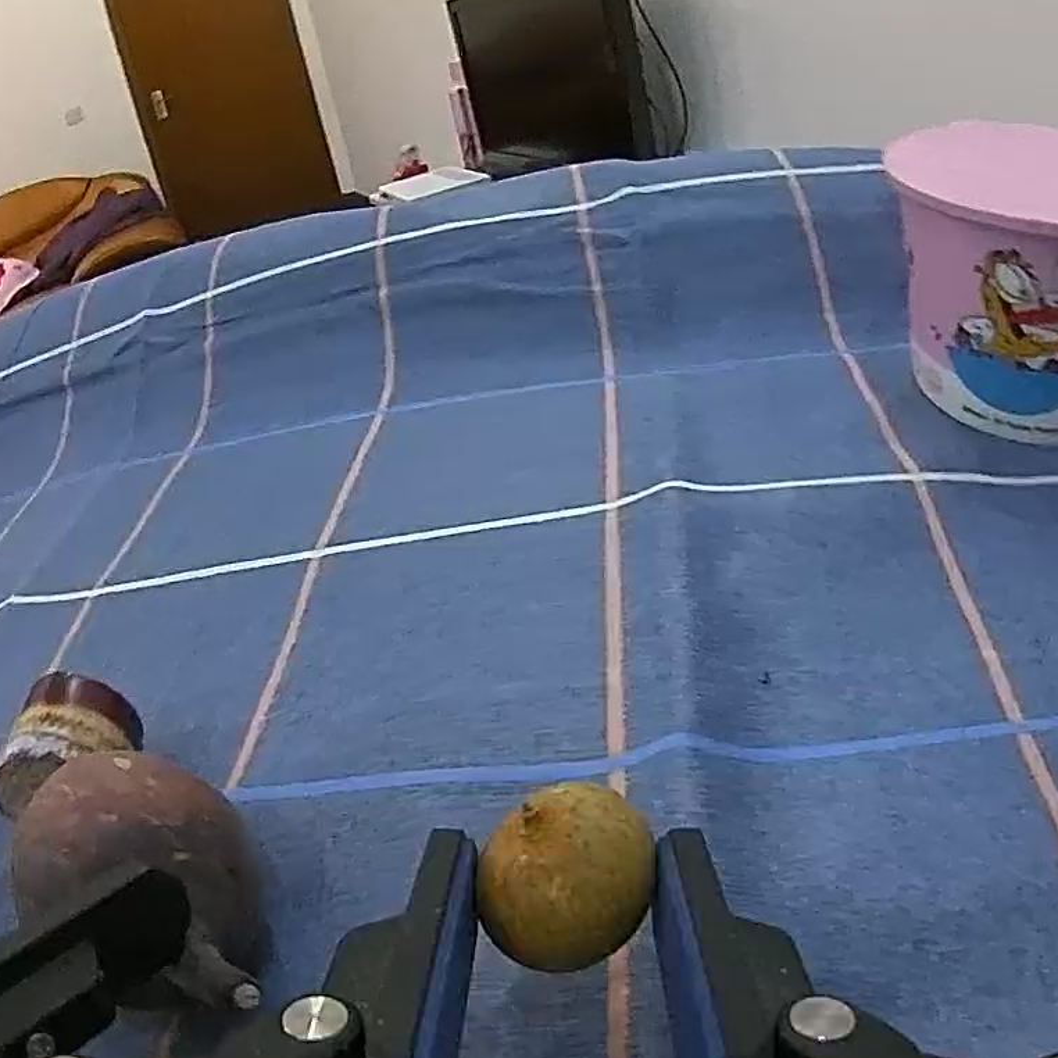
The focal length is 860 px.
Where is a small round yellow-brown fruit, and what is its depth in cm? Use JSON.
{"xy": [565, 871], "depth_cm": 10.9}
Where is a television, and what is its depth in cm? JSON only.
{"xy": [550, 50], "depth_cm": 142.0}
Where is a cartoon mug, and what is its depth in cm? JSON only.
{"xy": [1044, 245], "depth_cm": 18.9}
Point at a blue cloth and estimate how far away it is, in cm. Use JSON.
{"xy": [250, 444], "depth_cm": 32.2}
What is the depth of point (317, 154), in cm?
377.4
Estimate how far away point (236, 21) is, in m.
3.17
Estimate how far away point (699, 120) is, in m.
1.39
